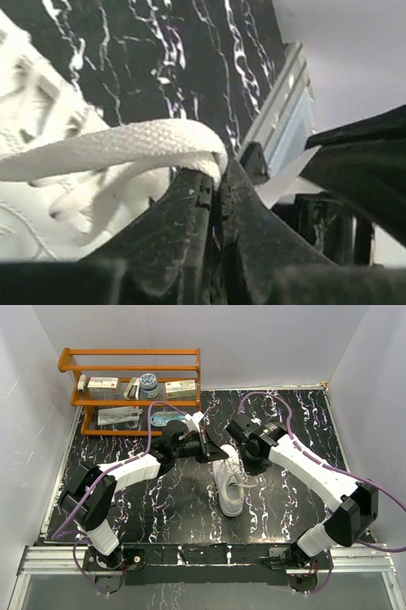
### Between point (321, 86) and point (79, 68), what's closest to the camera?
Point (79, 68)

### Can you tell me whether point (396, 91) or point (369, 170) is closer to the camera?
Point (369, 170)

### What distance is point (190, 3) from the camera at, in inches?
18.3 in

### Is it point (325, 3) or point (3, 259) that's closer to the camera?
Point (3, 259)

